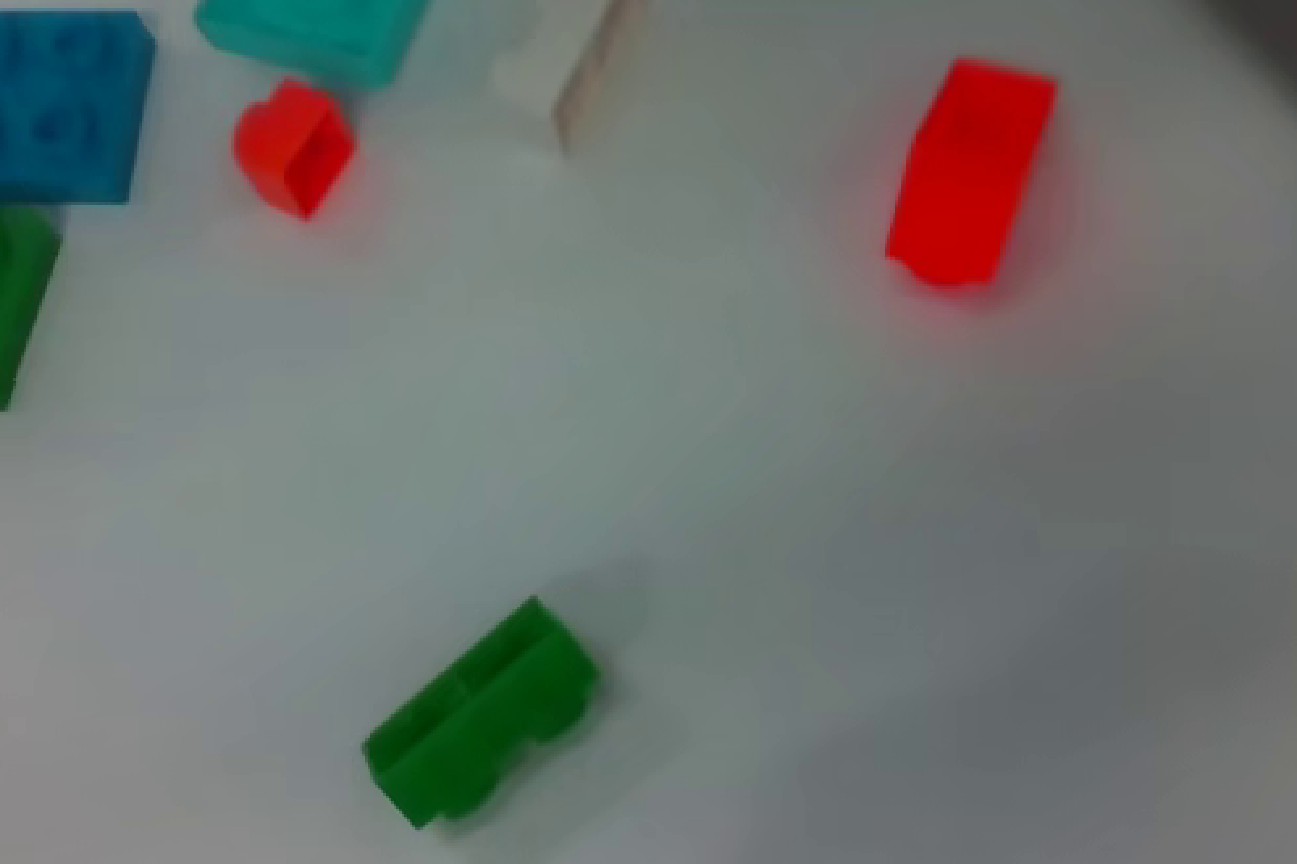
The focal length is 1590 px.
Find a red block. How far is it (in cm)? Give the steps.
Location: (978, 140)
Edge pixels: (930, 281), (1001, 69)
Size in pixels = √((1001 − 930)² + (281 − 69)²) = 224 px
Actual size ≈ 3.2 cm
Distance from the camera = focal length × actual size ÷ size in pixels = 1590 × 3.2 ÷ 224 = 22.7 cm
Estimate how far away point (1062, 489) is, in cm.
22.5
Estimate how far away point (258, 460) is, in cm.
24.3
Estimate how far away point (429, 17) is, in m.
0.270
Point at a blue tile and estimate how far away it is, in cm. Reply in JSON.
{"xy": [45, 87], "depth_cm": 26.5}
